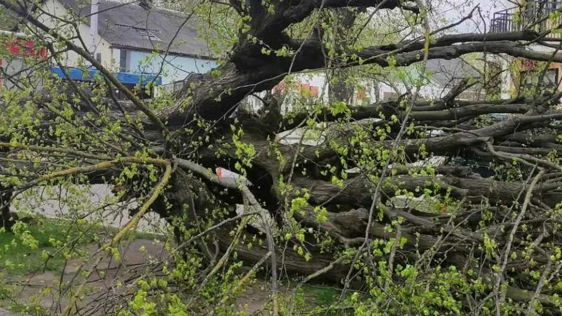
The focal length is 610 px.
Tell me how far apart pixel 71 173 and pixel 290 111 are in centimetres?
357

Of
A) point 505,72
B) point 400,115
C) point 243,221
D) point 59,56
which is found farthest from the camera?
point 505,72

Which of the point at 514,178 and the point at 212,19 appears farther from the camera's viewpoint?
the point at 212,19

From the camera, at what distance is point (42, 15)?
16.8 ft

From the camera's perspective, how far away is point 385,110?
6.45 metres

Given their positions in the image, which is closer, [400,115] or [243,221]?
[243,221]

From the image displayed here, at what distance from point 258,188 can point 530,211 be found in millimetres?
3716

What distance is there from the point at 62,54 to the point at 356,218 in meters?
3.09

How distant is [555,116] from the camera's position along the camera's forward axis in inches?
209

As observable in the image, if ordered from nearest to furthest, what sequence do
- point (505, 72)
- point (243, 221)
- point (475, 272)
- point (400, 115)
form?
point (243, 221) → point (475, 272) → point (400, 115) → point (505, 72)

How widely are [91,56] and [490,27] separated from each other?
432 centimetres

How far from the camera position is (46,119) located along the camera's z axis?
688 cm

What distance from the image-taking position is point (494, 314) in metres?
3.64

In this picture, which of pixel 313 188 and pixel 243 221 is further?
pixel 313 188

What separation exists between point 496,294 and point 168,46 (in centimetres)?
408

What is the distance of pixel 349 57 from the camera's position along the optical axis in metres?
5.68

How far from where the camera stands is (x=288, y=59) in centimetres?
694

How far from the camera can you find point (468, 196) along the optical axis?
541 cm

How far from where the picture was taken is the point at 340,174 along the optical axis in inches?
256

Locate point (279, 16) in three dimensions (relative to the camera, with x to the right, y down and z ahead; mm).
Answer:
(-13, -1497, 6383)

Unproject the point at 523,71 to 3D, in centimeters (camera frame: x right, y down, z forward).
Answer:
(270, -96, 650)

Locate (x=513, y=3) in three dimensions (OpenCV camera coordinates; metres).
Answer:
(2.59, -1.73, 6.50)

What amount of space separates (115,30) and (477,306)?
968 inches
